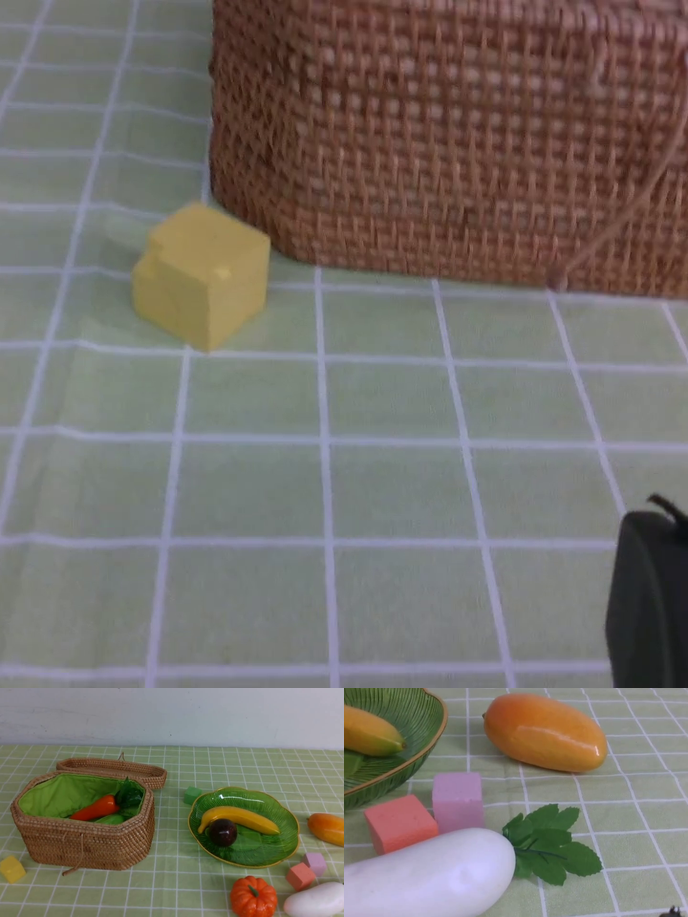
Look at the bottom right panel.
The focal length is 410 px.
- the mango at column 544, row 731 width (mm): 61
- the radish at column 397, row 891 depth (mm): 203
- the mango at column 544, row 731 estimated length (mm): 118
